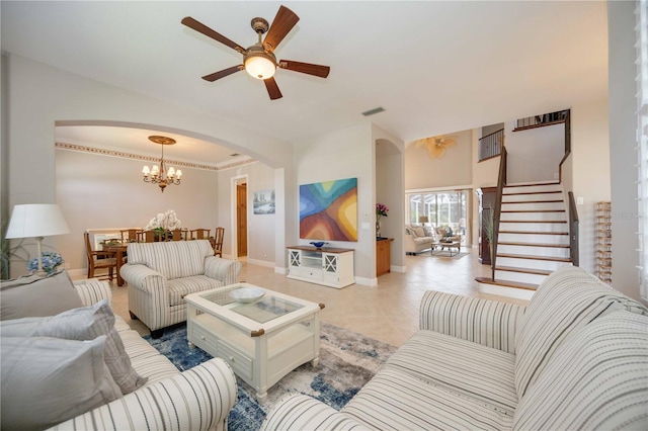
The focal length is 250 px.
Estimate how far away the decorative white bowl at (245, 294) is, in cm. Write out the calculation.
Edge pixels: (229, 295), (264, 295)
Actual size ≈ 31.4 cm
Size in pixels = 264 - 229 = 35 px
Distance from the camera = focal length * actual size / size in pixels = 250 * 31.4 / 35 = 224.3 cm
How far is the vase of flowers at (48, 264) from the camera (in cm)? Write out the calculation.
Edge pixels: (27, 261), (63, 263)
Actual size ≈ 32.5 cm
Size in pixels = sqrt((63 - 27)^2 + (263 - 261)^2) = 36 px
Distance from the camera = focal length * actual size / size in pixels = 250 * 32.5 / 36 = 225.7 cm
